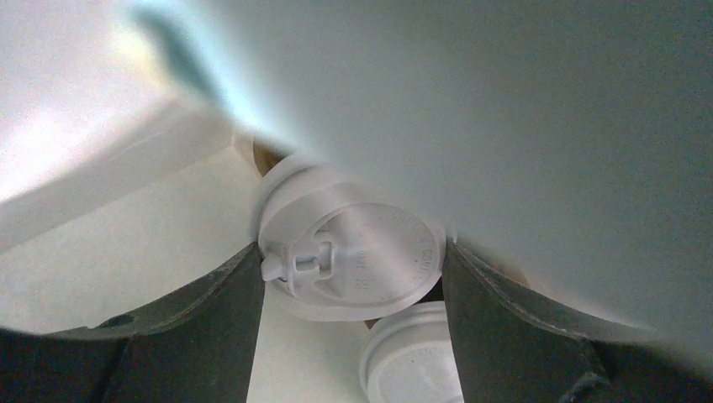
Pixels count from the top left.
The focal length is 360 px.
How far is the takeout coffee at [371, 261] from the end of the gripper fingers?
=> 1.6cm
